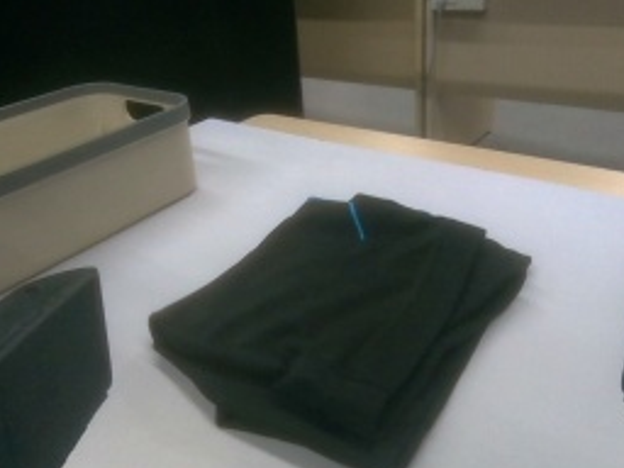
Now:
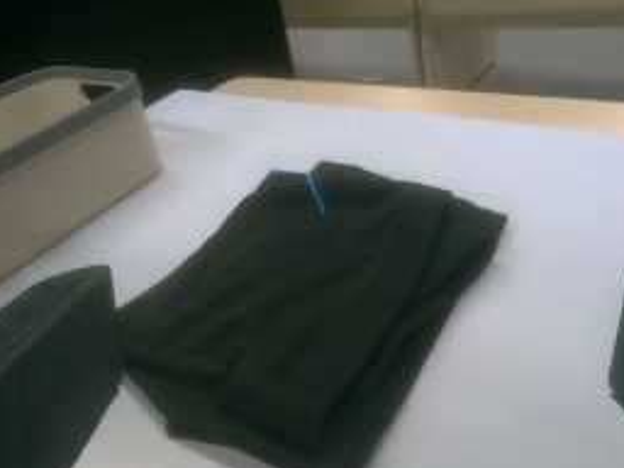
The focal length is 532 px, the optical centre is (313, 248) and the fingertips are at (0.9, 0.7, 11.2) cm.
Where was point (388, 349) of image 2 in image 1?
[431, 361]
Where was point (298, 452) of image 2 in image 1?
[353, 443]
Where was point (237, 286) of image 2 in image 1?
[284, 295]
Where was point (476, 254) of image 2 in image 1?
[506, 288]
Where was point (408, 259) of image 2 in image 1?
[446, 285]
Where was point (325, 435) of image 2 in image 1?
[379, 429]
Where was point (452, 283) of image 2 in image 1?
[484, 311]
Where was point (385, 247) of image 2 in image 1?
[423, 273]
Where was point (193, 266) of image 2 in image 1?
[238, 275]
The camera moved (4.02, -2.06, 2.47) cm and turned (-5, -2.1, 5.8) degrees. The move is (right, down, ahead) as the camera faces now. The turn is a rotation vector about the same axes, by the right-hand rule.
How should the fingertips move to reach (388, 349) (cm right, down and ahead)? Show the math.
In image 1: (431, 361)
Lens distortion: small
Without the rotation = (431, 361) rotated by (5, 2.1, -5.8) degrees = (458, 301)
Parallax in x = 458 - 388 = 70 px
Pixels from centre = 458 - 313 = 145 px
Depth = (focal length · move right - pixels from centre · move ahead) / parallax = (532 · 4.02 - 145 · 2.47) / 70 = (2138.64 - 358.15) / 70 = 1780.49 / 70 = 25.4 cm
Right of the camera = (x - centre x) · depth / focal length = (388 - 313) · 25.4 / 532 = 3.6 cm
Down from the camera = (y - centre y) · depth / focal length = (349 - 248) · 25.4 / 532 = 4.8 cm
From the fingertips = (right, down, depth) - fingertips = (3.6, 4.8, 25.4) - (0.9, 0.7, 11.2) = (2.7, 4.1, 14.2) cm
Between the fingers? no
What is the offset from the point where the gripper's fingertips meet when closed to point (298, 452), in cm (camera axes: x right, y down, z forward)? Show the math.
In image 1: (353, 443)
Lens distortion: small
Without the rotation = (353, 443) rotated by (5, 2.1, -5.8) degrees = (388, 387)
Parallax in x = 388 - 298 = 90 px
Pixels from centre = 388 - 313 = 75 px
Depth = (focal length · move right - pixels from centre · move ahead) / parallax = (532 · 4.02 - 75 · 2.47) / 90 = (2138.64 - 185.25) / 90 = 1953.39 / 90 = 21.7 cm
Right of the camera = (x - centre x) · depth / focal length = (298 - 313) · 21.7 / 532 = -0.6 cm
Down from the camera = (y - centre y) · depth / focal length = (452 - 248) · 21.7 / 532 = 8.3 cm
From the fingertips = (right, down, depth) - fingertips = (-0.6, 8.3, 21.7) - (0.9, 0.7, 11.2) = (-1.5, 7.6, 10.5) cm
Between the fingers? no
